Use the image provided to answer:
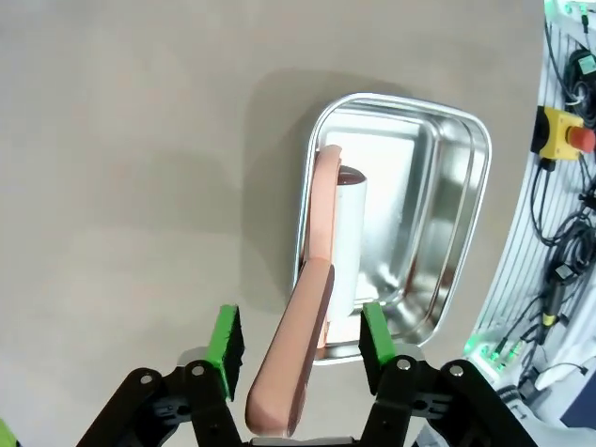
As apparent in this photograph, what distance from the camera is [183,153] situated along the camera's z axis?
20.8cm

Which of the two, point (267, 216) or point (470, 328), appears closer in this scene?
point (267, 216)

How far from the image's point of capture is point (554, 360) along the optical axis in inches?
27.03

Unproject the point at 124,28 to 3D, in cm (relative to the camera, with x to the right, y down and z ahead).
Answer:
(-10.6, -12.0, 16.6)

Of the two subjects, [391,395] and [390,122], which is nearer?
[391,395]

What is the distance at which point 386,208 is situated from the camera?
258 mm

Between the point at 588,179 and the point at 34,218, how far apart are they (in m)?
0.864

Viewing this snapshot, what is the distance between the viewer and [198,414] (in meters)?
0.079

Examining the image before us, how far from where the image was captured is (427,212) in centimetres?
25.8

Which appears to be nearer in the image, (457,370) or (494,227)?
(457,370)

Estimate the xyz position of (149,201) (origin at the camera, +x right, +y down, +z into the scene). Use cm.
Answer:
(-10.0, -1.5, 21.3)

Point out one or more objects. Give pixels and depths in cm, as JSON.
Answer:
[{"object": "pink handle", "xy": [294, 360], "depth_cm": 12.0}]

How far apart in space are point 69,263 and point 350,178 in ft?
0.688

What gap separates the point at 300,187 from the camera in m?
0.236

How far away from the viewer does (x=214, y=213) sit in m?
0.229

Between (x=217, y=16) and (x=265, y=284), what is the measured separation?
19.4cm

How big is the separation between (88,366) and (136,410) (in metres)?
0.237

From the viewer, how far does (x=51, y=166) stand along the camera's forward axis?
0.608 feet
